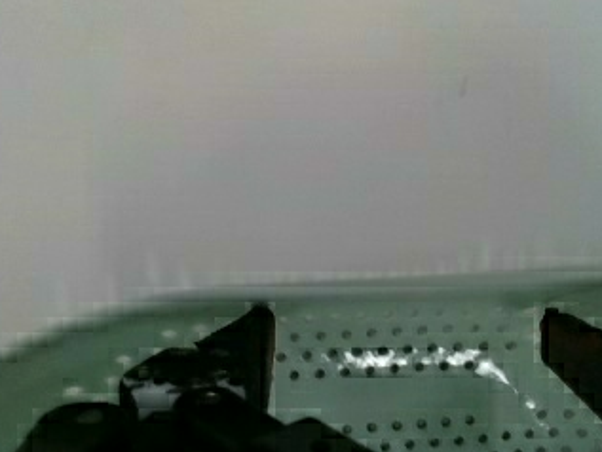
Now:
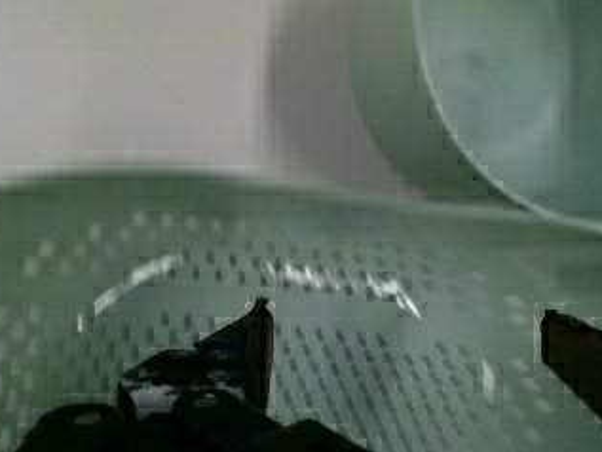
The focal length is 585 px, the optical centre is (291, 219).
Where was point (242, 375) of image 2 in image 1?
on the gripper
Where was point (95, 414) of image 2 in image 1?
on the gripper
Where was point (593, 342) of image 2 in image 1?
on the gripper
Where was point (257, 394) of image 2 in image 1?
on the gripper
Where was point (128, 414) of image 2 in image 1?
on the gripper
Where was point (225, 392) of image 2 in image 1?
on the gripper
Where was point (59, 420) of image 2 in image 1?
on the gripper
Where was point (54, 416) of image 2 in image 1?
on the gripper
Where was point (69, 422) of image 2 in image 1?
on the gripper
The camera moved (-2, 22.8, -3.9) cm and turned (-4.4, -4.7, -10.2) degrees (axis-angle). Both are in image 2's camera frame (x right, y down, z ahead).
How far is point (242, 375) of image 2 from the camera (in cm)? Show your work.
Match in image 1: it moves with the camera, so can't triangulate
Depth ≈ 11.5 cm
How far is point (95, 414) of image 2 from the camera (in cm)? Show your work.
Match in image 1: it moves with the camera, so can't triangulate
Depth ≈ 9.7 cm
